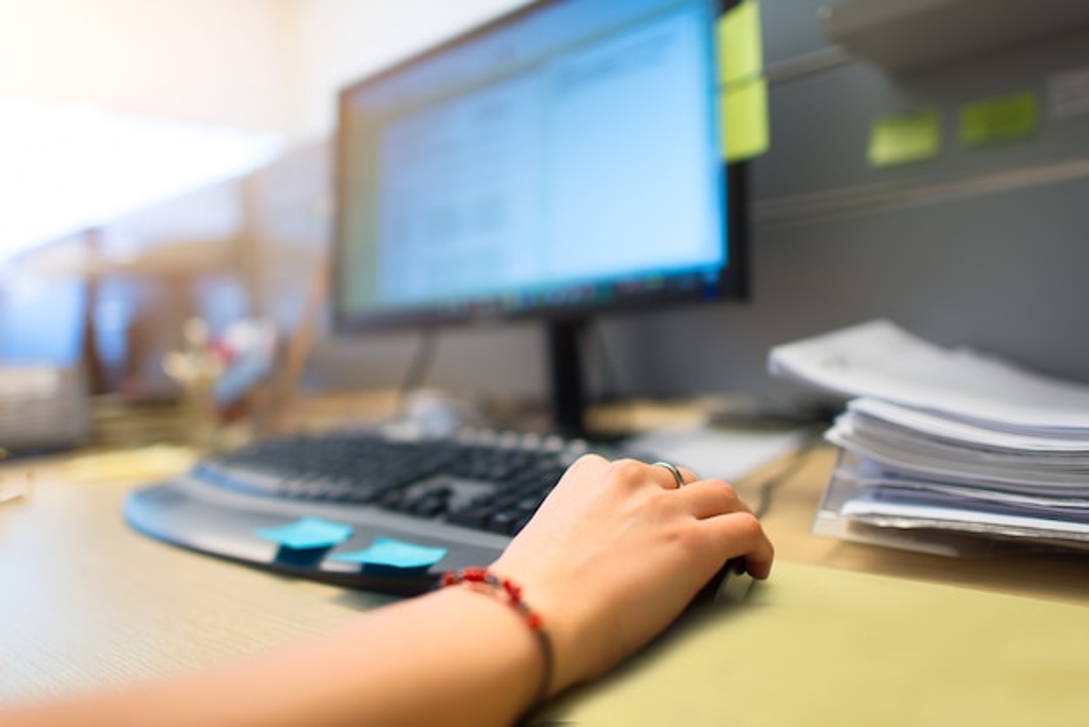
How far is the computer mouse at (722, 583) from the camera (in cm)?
38.1
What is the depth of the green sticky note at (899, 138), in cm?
76.5
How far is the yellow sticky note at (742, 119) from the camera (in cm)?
68.0
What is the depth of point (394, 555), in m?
0.42
